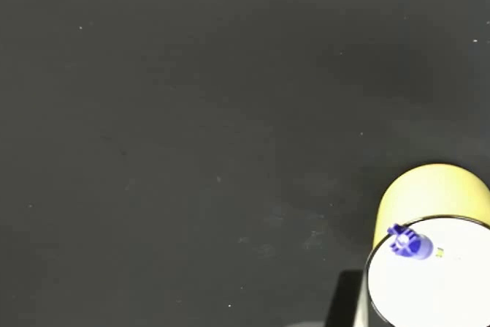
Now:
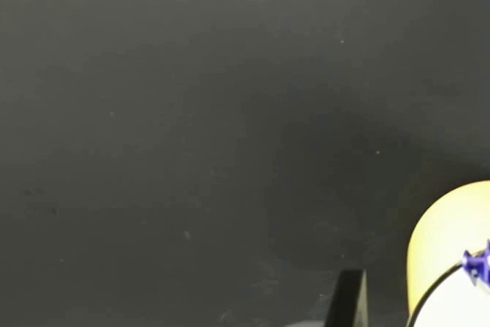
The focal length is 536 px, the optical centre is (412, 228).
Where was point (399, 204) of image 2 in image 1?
[375, 172]
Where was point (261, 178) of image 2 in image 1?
[276, 144]
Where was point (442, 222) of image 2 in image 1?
[403, 192]
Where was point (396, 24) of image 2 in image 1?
[382, 46]
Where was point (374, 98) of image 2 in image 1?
[362, 96]
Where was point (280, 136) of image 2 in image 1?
[292, 116]
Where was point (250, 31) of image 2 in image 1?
[276, 40]
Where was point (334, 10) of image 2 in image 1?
[338, 32]
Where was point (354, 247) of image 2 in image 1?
[340, 200]
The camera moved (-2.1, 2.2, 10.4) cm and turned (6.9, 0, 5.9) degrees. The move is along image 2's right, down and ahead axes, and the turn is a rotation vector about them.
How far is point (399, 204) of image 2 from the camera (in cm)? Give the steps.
Match in image 1: (375, 172)
Lens distortion: small
Without the rotation = (375, 172) rotated by (-6.9, 0, -5.9) degrees = (373, 241)
Parallax in y = 241 - 204 = 37 px
Pixels from centre = 241 - 228 = 13 px
Depth = (focal length × move down - pixels from centre × move ahead) / parallax = (536 × 2.2 - 13 × 10.4) / 37 = (1179.2 - 135.2) / 37 = 1044 / 37 = 28.2 cm
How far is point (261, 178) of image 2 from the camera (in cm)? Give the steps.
Match in image 1: (276, 144)
Lens distortion: small
Without the rotation = (276, 144) rotated by (-6.9, 0, -5.9) degrees = (273, 223)
Parallax in y = 223 - 178 = 45 px
Pixels from centre = 223 - 228 = -5 px
Depth = (focal length × move down - pixels from centre × move ahead) / parallax = (536 × 2.2 - (-5) × 10.4) / 45 = (1179.2 - (-52)) / 45 = 1231.2 / 45 = 27.4 cm
